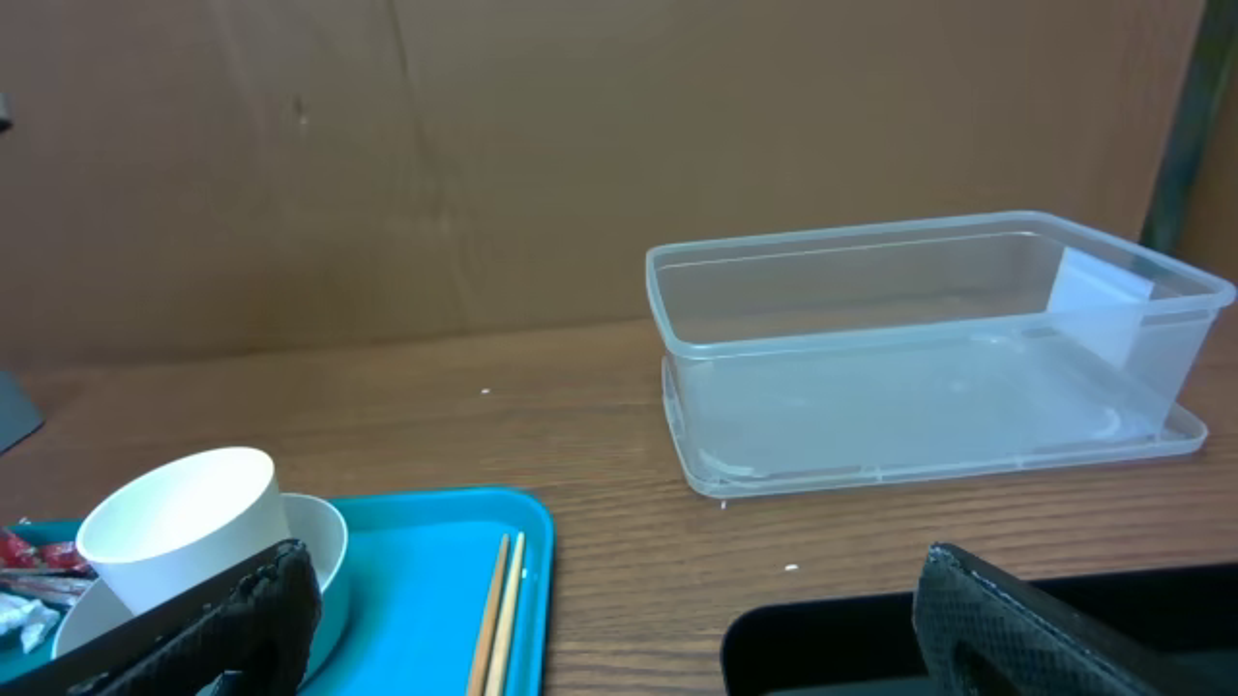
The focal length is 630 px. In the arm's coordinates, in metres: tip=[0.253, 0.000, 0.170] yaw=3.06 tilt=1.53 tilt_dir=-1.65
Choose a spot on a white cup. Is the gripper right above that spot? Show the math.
White cup: pixel (186, 501)
Where the gripper would land: below the image
Gap right in the image ≈ -0.214 m
Gap up in the image ≈ 0.161 m
Image right, in the arm's axes = (cos(yaw), sin(yaw)) = (cos(3.06), sin(3.06)) = (-0.997, 0.082)
Image up, in the arm's axes = (-sin(yaw), cos(yaw)) = (-0.082, -0.997)
Move = gap right × image right + gap up × image up = -0.214 × (-0.997, 0.082) + 0.161 × (-0.082, -0.997) = (0.200, -0.178) m
New position = tip + move = (0.253, 0.000) + (0.200, -0.178) = (0.453, -0.178) m
Length of the move = √(0.200² + (-0.178)²) = 0.268 m
Lined up (within 0.02 m)? 0.268 ≥ 0.02, so no
